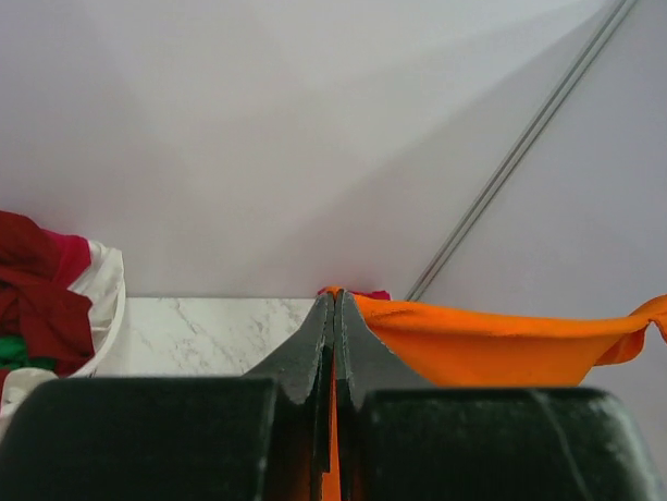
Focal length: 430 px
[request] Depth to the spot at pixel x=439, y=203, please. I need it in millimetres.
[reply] 1054 millimetres
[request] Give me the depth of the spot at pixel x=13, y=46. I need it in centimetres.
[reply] 54.0 centimetres
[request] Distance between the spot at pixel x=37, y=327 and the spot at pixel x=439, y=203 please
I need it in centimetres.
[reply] 84.7 centimetres
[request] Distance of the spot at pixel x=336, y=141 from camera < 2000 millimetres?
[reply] yes
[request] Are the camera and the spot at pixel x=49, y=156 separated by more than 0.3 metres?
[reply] yes
